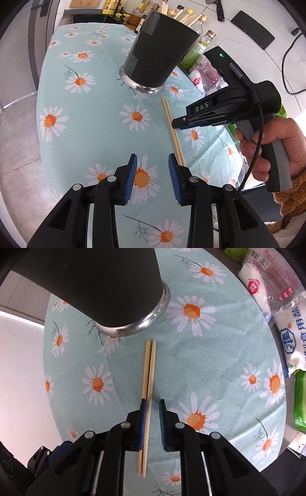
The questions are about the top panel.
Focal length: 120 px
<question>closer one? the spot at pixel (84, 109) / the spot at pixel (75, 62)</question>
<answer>The spot at pixel (84, 109) is in front.</answer>
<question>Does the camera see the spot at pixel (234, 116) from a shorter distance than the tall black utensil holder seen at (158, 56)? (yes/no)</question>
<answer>Yes.</answer>
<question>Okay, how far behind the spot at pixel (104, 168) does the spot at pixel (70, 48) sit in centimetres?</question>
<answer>It's 7.3 centimetres deeper.</answer>
